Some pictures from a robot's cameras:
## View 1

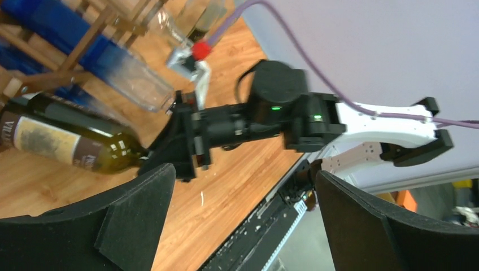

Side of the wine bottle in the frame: left.
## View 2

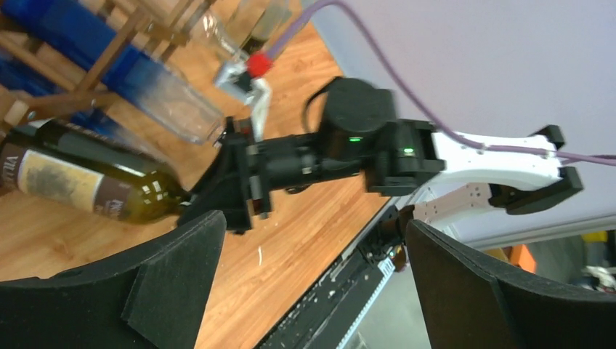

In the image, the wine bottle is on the left.
